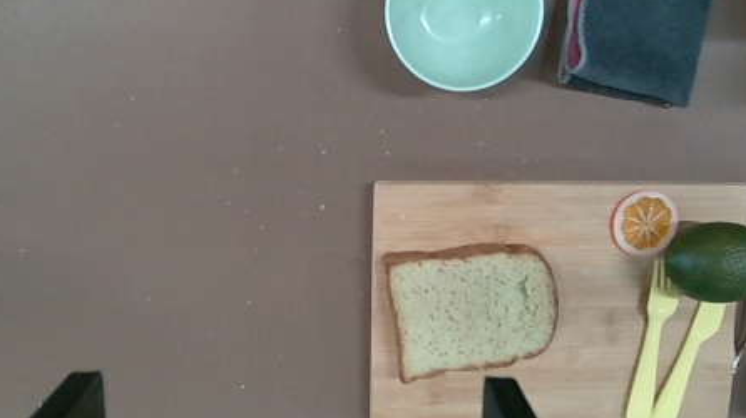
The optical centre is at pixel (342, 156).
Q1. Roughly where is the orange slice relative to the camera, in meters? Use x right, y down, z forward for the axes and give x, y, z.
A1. [0.259, 0.056, 0.552]

